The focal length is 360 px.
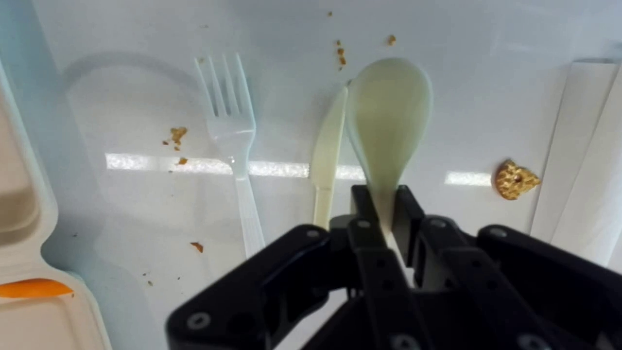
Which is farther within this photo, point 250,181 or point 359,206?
point 250,181

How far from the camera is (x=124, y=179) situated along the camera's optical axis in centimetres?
20.5

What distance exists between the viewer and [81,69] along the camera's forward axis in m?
0.182

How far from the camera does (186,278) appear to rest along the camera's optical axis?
23.5cm

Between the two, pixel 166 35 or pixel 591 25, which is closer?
pixel 166 35

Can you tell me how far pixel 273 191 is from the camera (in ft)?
0.741

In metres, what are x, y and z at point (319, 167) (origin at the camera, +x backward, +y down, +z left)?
(-0.226, -0.005, -0.004)

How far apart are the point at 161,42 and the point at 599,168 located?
1.009 feet

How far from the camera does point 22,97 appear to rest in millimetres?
181

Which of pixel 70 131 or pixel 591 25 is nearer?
pixel 70 131

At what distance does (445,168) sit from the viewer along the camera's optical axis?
24.7cm

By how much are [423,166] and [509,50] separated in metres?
0.090

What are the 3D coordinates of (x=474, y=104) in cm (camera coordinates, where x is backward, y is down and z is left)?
(-23.4, -4.7, -10.5)

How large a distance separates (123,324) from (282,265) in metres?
0.193

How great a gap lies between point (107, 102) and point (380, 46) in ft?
0.506

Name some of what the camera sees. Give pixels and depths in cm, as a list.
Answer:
- lunch pack [34,326]: 22.2 cm
- fork [234,129]: 20.3 cm
- knife [328,150]: 22.3 cm
- bare spoon [390,107]: 15.8 cm

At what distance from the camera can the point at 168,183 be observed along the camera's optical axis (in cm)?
21.1

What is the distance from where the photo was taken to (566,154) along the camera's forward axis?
260 mm
